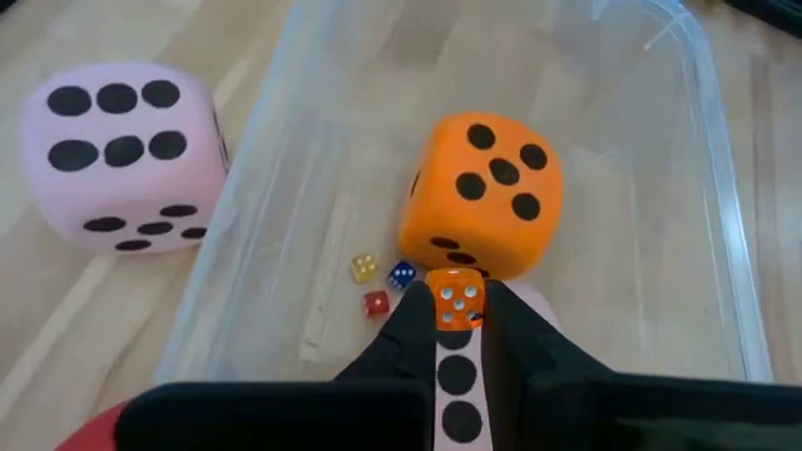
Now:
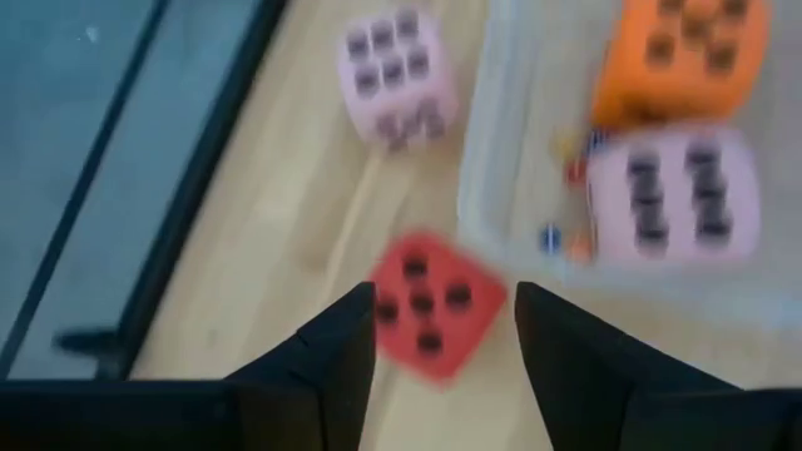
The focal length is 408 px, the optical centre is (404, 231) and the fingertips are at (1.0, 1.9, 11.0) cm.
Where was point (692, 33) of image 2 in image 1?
[500, 176]
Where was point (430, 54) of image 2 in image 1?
[190, 136]
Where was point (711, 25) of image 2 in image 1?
[517, 173]
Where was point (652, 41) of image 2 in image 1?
[461, 178]
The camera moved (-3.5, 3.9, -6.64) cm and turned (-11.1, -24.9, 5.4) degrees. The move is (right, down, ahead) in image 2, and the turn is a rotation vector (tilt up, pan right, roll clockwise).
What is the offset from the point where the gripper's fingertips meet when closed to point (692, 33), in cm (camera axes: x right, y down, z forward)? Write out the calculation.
Match in image 1: (500, 176)
Lens distortion: small, but the parallax is too slight for a reliable depth
Estimated depth ~ 24.4 cm
Right of the camera ~ 17.5 cm
Down from the camera ~ -12.1 cm
Offset = (right, down, depth) - fingertips = (17.5, -12.1, 24.4) - (1.0, 1.9, 11.0) = (16.5, -14.0, 13.4) cm
If I closed now, would that point be between the fingertips? no
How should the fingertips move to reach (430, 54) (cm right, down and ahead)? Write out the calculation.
Match in image 1: (190, 136)
Lens distortion: small
With the camera's turn undone = (190, 136) rotated by (11.1, 24.9, -5.4) degrees = (368, 76)
Shift in x = 368 - 430 = -62 px
Pixels from centre = 368 - 404 = -36 px
Depth = (focal length * move right - pixels from centre * move ahead) / shift = (408 * (-3.5) - (-36) * (-6.64)) / (-62) = (-1428 - 239.04) / (-62) = -1667.04 / (-62) = 26.9 cm
Right of the camera ~ 1.8 cm
Down from the camera ~ -11.8 cm
Offset = (right, down, depth) - fingertips = (1.8, -11.8, 26.9) - (1.0, 1.9, 11.0) = (0.8, -13.7, 15.9) cm
If I closed now, would that point be between the fingertips? no
